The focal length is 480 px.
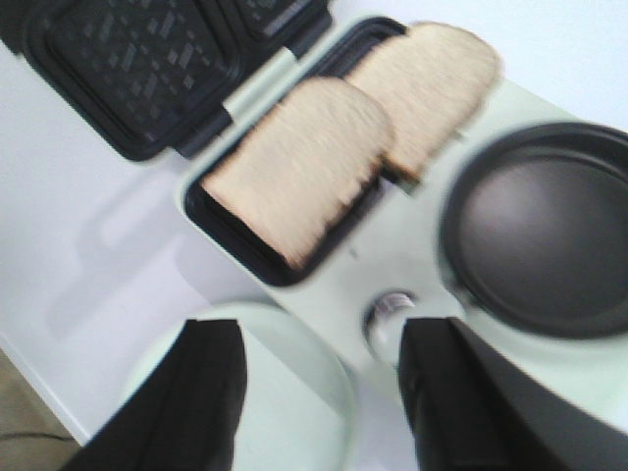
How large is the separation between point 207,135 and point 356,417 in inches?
10.13

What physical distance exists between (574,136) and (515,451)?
33.9cm

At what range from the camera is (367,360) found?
32.8 centimetres

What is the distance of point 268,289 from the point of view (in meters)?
0.357

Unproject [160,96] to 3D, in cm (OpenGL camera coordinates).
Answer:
(-11.3, 9.6, -36.5)

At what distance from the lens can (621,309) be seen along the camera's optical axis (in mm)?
312

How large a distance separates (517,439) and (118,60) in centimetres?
33.5

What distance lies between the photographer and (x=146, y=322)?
42.0 cm

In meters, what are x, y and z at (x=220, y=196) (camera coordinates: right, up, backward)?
(-0.062, 0.019, -0.329)

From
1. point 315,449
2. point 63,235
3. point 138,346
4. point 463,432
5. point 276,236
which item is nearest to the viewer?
point 463,432

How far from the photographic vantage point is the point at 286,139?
0.334m

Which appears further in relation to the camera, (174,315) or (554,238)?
(174,315)

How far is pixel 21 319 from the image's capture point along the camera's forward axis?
437 millimetres

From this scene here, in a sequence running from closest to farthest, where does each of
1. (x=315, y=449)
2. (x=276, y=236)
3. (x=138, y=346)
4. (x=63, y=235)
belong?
1. (x=276, y=236)
2. (x=315, y=449)
3. (x=138, y=346)
4. (x=63, y=235)

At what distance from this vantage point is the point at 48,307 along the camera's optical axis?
438 millimetres

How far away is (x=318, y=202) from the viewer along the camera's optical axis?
338 millimetres

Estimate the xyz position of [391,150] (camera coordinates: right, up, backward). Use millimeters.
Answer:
(60, 55, -362)

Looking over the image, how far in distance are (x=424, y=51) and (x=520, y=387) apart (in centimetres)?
35.4

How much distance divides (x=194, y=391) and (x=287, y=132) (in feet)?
0.869

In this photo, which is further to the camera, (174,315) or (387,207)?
(174,315)

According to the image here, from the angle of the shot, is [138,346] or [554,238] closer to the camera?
[554,238]

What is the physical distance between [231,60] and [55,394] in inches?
12.33

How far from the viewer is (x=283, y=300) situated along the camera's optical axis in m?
0.352
